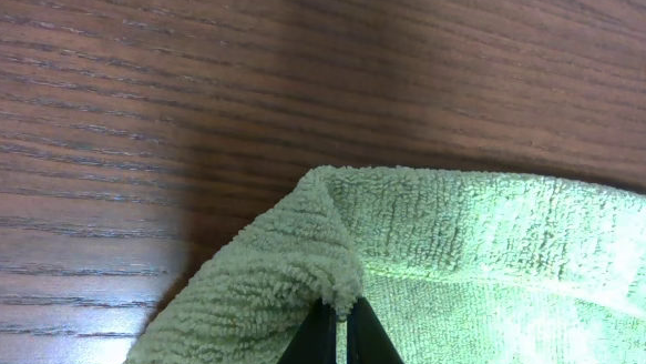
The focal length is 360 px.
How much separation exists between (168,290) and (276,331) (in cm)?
4.1

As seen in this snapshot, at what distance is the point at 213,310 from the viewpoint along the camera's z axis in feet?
0.328

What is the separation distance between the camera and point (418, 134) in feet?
0.449

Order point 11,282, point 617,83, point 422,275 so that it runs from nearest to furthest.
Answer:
point 11,282
point 422,275
point 617,83

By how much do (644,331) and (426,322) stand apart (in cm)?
11.3

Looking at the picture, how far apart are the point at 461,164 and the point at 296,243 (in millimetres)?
75

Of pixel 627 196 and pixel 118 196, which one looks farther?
pixel 627 196

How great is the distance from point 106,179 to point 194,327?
5.2cm

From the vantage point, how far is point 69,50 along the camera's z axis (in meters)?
0.108

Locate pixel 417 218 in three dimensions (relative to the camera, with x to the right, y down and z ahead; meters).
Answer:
(0.034, 0.013, 0.130)

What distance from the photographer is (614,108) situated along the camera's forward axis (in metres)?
0.162

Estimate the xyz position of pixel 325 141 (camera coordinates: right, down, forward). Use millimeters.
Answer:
(1, -14, 128)

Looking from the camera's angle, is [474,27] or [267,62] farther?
[474,27]

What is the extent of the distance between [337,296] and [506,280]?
88 millimetres

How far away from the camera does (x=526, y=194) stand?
14.2cm

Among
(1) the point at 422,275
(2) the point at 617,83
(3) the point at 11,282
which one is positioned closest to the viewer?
(3) the point at 11,282

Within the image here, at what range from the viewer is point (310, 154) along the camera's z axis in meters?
0.127

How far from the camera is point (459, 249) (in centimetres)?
13.4

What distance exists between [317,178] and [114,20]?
0.255 ft

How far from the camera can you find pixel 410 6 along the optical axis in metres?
0.135

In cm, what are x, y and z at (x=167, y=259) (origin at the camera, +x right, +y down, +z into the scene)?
(-4.9, 2.5, 11.6)

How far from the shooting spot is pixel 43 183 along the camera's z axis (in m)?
0.107

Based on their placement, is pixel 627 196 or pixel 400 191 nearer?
pixel 400 191
